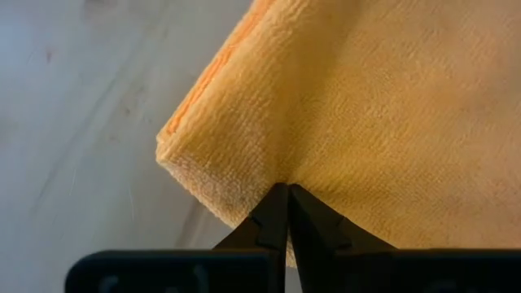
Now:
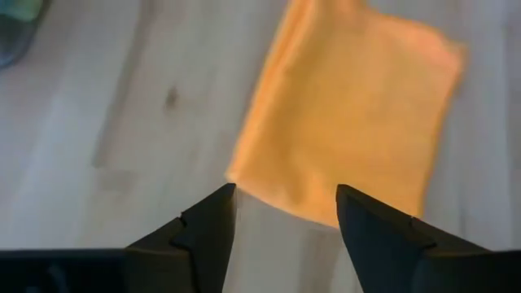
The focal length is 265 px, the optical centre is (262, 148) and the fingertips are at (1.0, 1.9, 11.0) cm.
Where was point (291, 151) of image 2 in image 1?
[310, 142]
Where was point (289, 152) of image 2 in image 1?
[304, 141]
